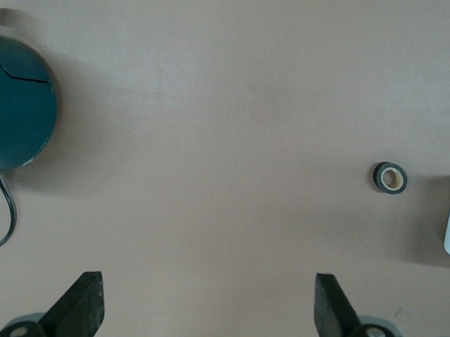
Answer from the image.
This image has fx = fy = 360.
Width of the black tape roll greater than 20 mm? Yes
